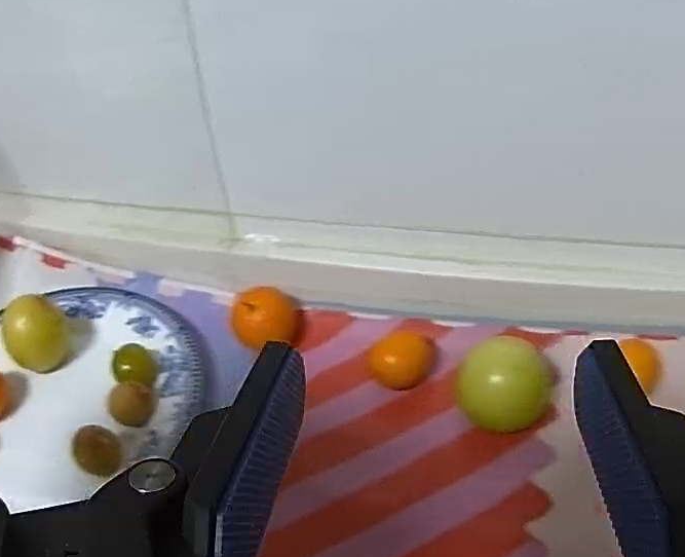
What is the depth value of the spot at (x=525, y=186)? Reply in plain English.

12.9 inches.

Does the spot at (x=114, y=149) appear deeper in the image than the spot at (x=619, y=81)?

yes

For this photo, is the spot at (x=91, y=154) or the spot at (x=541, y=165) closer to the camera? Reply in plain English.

The spot at (x=541, y=165), I think.

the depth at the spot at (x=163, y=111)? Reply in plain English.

Maybe 14.9 inches.

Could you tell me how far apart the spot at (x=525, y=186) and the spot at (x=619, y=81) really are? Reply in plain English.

Somewhere around 3.1 inches.

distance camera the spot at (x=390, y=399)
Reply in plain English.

Around 13.8 inches.

